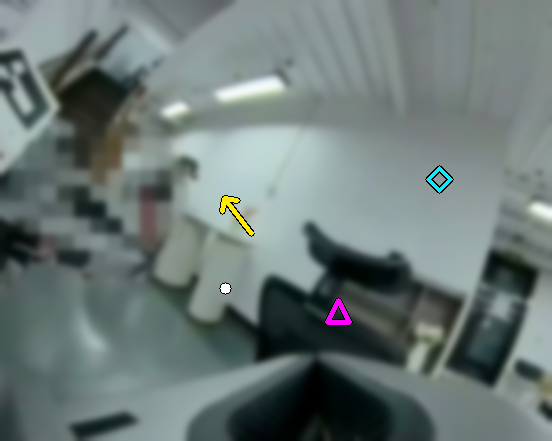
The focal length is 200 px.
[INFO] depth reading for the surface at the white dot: 161 cm
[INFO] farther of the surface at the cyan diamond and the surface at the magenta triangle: the surface at the cyan diamond
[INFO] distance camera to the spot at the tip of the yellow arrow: 252 cm
